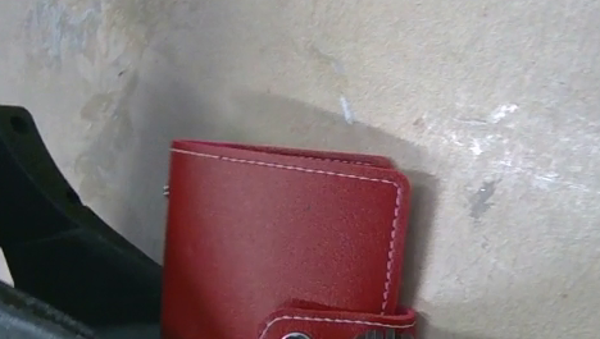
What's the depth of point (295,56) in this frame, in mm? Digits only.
189
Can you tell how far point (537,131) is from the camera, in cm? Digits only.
12.9
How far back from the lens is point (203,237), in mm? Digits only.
169
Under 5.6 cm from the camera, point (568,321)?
no
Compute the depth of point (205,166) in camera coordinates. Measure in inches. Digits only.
6.6
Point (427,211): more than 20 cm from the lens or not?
no
